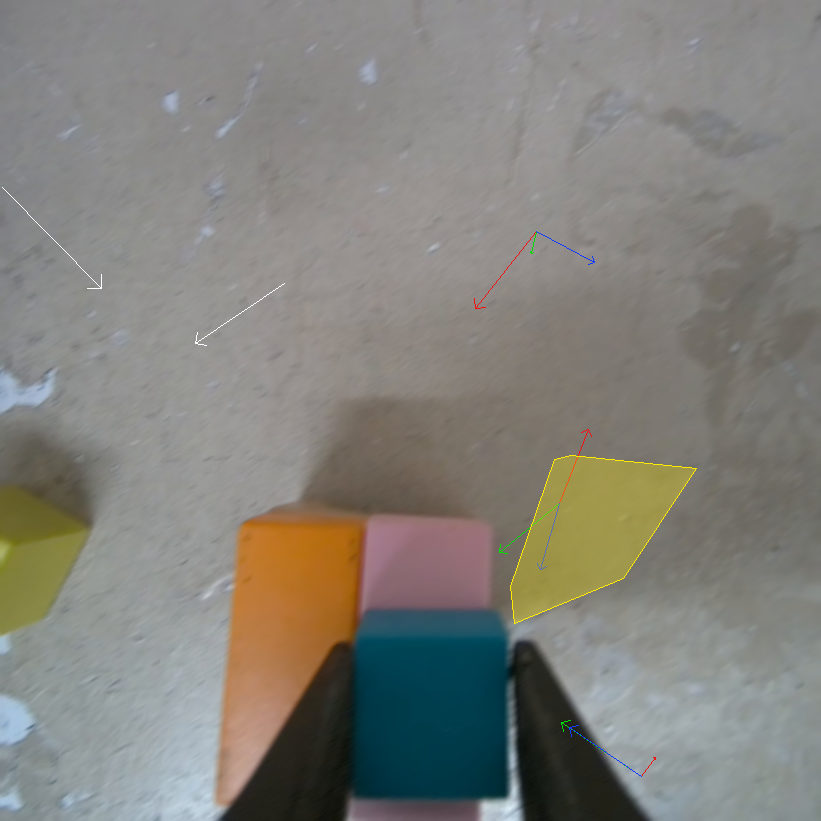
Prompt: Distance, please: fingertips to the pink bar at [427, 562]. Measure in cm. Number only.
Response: 2.1

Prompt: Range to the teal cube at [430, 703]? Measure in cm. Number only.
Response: 8.8

